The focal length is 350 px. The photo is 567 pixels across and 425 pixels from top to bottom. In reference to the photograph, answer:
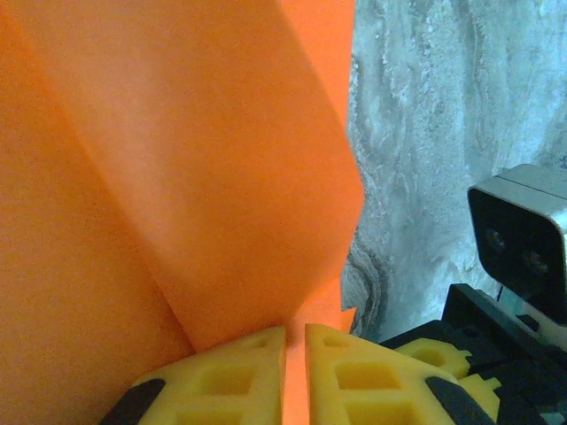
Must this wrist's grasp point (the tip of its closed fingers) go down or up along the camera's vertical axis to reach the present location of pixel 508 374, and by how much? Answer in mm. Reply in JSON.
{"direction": "down", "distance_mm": 21}

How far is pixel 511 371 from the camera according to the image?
12.0cm

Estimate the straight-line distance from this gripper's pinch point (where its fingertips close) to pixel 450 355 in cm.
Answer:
7.5

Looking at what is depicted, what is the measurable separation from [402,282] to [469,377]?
50 mm

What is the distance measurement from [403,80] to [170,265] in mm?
93

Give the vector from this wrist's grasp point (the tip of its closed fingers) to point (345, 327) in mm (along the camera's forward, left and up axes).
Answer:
(33, -20, -6)

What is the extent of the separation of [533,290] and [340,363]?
3.76 inches

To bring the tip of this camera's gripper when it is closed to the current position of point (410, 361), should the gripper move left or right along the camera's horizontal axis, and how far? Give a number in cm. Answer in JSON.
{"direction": "right", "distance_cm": 2.3}

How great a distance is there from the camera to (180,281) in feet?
0.215

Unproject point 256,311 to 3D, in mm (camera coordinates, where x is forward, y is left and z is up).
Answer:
(82, 7, -23)

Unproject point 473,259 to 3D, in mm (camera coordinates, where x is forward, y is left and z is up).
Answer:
(275, -148, -37)

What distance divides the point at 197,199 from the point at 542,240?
0.108 m

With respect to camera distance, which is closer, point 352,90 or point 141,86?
point 141,86

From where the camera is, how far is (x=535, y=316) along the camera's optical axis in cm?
14.6

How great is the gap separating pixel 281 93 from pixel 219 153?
18mm

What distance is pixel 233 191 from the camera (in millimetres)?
66

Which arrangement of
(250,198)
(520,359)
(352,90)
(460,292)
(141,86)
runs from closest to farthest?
(141,86)
(250,198)
(352,90)
(520,359)
(460,292)

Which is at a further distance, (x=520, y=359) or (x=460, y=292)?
(x=460, y=292)

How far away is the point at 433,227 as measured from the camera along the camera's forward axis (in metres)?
0.177

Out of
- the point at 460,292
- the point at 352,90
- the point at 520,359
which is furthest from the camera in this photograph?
the point at 460,292

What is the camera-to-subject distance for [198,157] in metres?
0.059

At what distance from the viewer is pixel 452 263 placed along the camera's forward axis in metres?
0.227

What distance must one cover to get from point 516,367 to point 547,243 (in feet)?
0.154

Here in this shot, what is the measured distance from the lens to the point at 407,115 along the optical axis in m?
0.121

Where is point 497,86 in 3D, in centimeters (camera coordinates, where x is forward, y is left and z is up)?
(19.7, -12.0, 7.3)

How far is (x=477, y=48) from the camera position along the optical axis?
0.516 ft

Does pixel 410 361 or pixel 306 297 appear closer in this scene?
pixel 410 361
